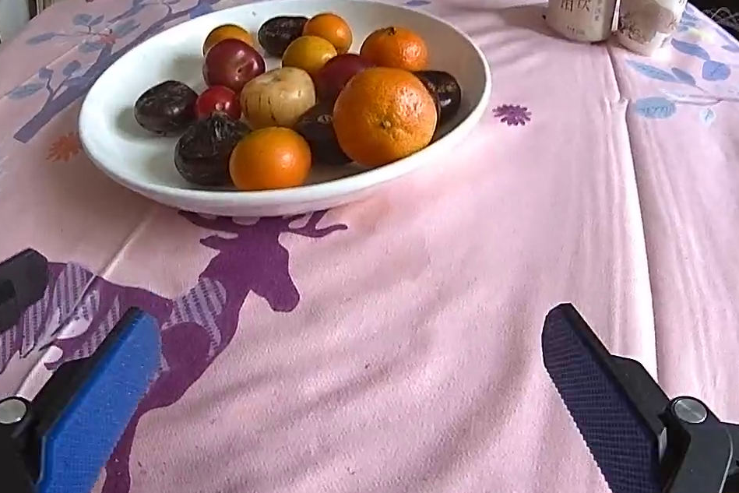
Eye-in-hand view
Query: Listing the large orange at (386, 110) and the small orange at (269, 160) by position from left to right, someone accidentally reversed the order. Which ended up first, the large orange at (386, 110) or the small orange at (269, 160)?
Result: the large orange
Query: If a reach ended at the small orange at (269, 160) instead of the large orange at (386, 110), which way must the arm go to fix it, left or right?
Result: right
